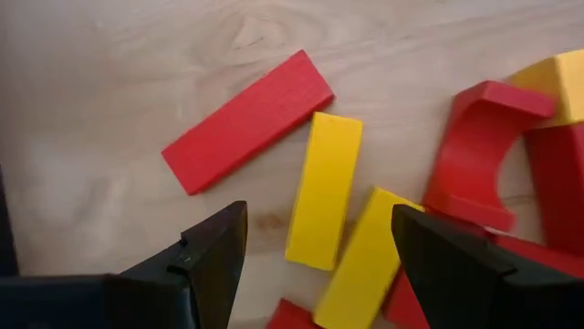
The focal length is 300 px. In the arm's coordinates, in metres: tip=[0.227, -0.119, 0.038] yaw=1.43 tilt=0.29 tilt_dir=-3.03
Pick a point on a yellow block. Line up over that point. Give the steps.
Yellow block: at (325, 188)
Where the gripper would land: (320, 201)
Error right in the picture ≈ 0.002 m
Error up in the picture ≈ 0.006 m
Picture right, in the arm's axes = (cos(yaw), sin(yaw)) = (cos(1.43), sin(1.43)) = (0.140, 0.990)
Picture up, in the arm's axes = (-sin(yaw), cos(yaw)) = (-0.990, 0.140)
Move = error right * picture right + error up * picture up = 0.002 * (0.140, 0.990) + 0.006 * (-0.990, 0.140) = (-0.006, 0.003) m
New position = tip + move = (0.227, -0.119) + (-0.006, 0.003) = (0.221, -0.116) m
Distance to move = sqrt((-0.006)^2 + 0.003^2) = 0.007 m
Lined up to begin with (within 0.02 m)? 0.007 < 0.02, so yes
